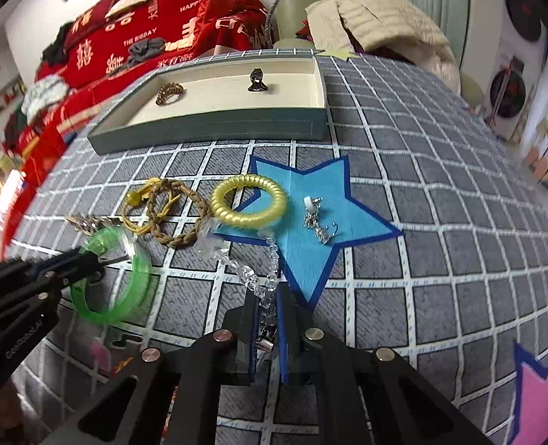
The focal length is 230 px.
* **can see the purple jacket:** No.
